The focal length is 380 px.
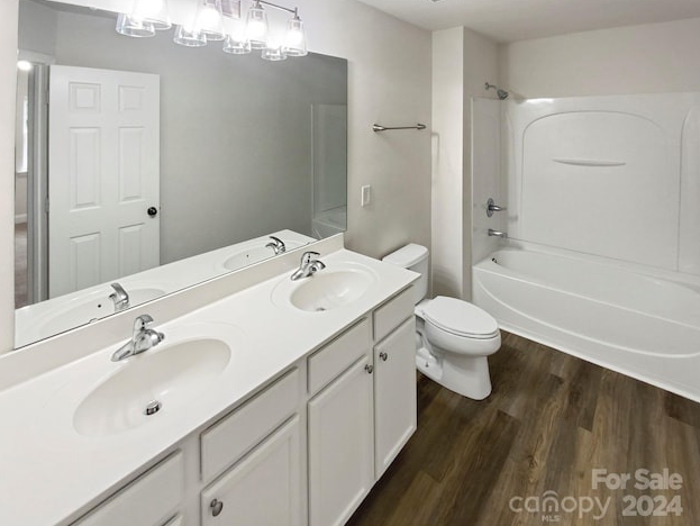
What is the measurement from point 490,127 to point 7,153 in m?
3.08

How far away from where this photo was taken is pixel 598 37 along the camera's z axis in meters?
2.85

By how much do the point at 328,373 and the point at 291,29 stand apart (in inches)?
58.4

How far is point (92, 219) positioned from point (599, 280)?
3370mm

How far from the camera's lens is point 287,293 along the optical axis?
1.61 meters

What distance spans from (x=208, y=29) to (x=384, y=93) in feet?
4.04

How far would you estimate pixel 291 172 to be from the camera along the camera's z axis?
1.89m

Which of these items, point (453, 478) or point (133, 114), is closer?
point (133, 114)

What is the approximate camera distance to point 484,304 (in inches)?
123

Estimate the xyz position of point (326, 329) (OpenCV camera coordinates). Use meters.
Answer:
(-0.08, 0.23, 1.29)

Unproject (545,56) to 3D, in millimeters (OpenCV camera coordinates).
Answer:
(1582, -1669, 3089)

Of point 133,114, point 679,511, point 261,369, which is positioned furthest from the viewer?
point 679,511

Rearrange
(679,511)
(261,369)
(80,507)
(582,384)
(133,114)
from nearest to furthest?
(80,507) < (261,369) < (133,114) < (679,511) < (582,384)

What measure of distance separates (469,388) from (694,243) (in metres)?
1.93

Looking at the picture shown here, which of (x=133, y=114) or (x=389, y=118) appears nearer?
(x=133, y=114)

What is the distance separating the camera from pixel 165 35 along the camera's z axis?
52.7 inches

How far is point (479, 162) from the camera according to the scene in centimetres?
302

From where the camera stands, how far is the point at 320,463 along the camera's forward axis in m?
1.27

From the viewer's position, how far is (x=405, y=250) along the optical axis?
265cm

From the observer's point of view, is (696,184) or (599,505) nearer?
(599,505)

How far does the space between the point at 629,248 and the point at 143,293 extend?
3298mm

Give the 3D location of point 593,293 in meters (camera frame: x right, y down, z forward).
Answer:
(1.93, 0.25, 3.02)

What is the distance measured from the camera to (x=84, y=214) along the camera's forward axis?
1.20 meters
